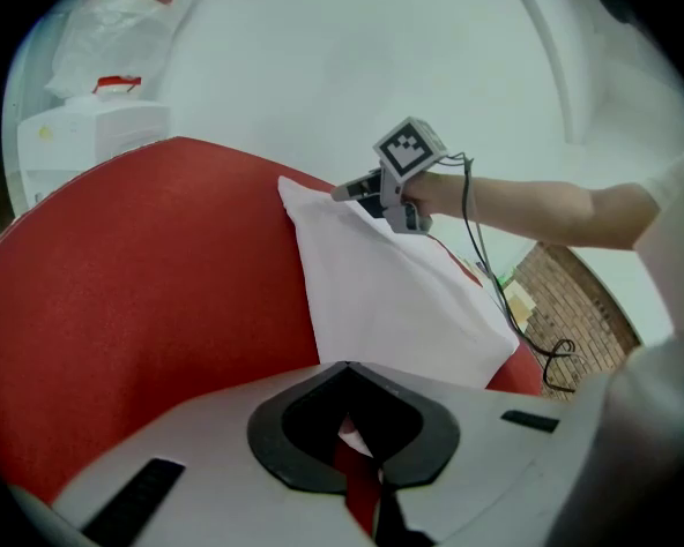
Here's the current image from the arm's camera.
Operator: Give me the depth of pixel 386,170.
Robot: 8.7 in.
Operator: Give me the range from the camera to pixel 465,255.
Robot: 42.7 in.
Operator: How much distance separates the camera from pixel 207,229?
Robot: 5.8 in.
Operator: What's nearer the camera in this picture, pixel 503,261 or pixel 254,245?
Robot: Pixel 254,245.
